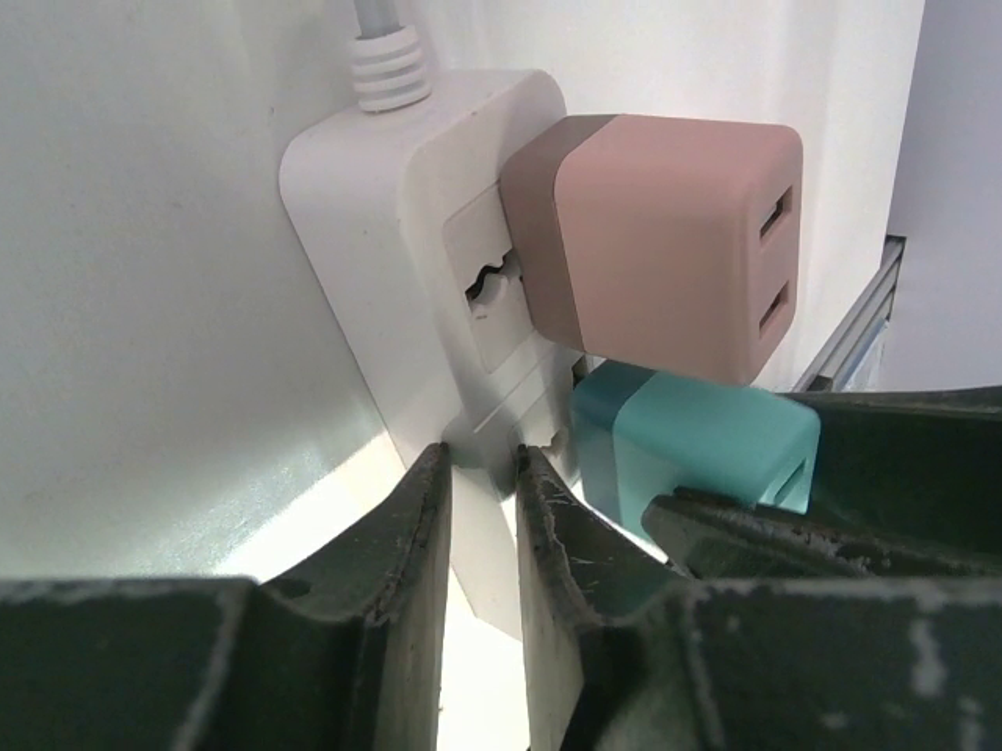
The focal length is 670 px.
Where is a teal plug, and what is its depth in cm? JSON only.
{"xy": [674, 431], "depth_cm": 13.1}
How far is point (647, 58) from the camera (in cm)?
20.5
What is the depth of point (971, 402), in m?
0.118
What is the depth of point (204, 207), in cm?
11.2
